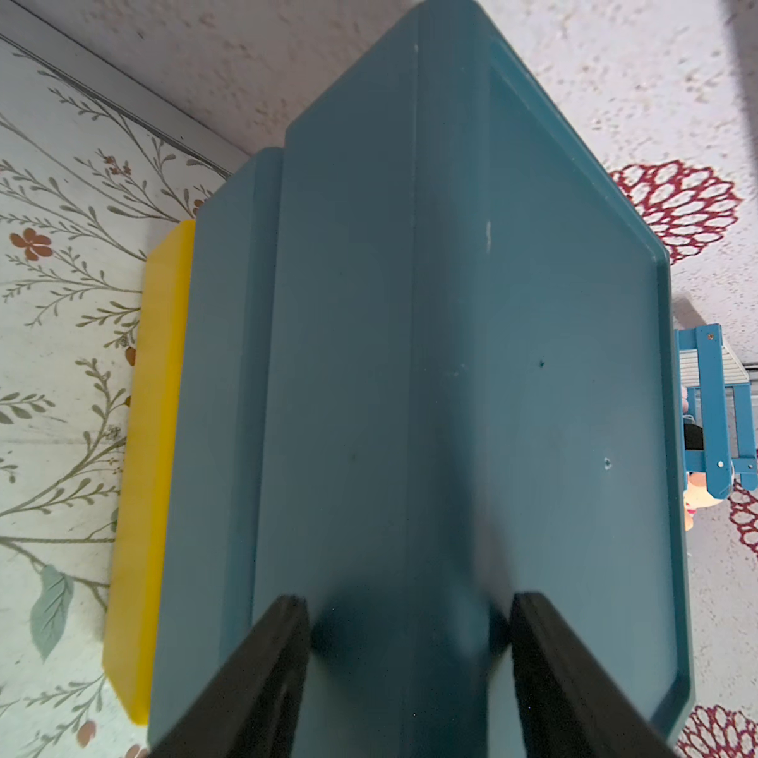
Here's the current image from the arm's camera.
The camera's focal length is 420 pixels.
Shift the hand to face the yellow board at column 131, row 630: how much over and up or down?
Answer: Shift it 12.0 centimetres to the left and 8.0 centimetres down.
Tell me whether the jaws would still fall short of the yellow board once pushed 8.5 centimetres along their axis. Write 1 for yes and 0 for no.
Answer: 0
